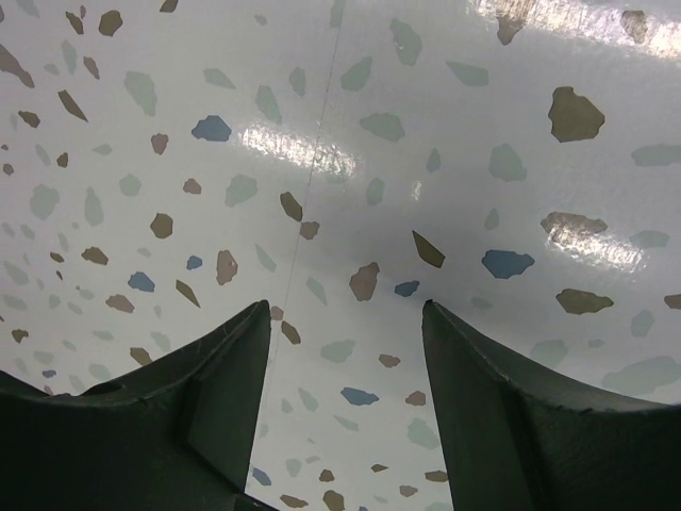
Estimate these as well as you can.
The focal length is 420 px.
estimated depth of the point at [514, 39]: 0.133 meters
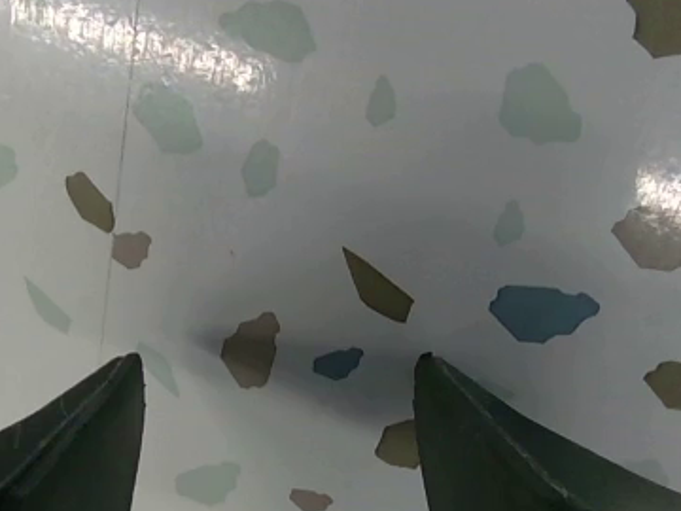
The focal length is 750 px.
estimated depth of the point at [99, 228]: 0.153 meters
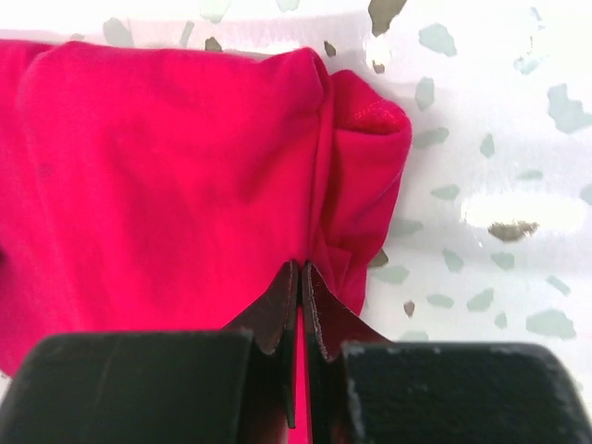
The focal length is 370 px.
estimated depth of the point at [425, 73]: 0.133 meters
